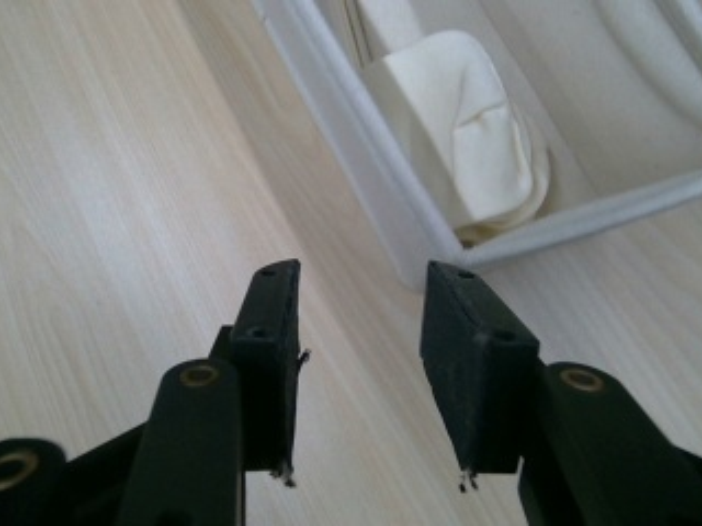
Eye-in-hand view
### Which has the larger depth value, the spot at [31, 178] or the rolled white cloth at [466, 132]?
spot at [31, 178]

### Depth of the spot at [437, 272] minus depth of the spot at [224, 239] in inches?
-5.8

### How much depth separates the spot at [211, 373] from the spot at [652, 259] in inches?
6.6

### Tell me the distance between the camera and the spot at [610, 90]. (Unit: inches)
7.5

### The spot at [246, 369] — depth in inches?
2.9

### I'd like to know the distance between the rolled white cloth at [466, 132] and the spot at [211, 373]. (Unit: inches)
6.1

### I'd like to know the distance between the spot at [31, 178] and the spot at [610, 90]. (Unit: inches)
11.2

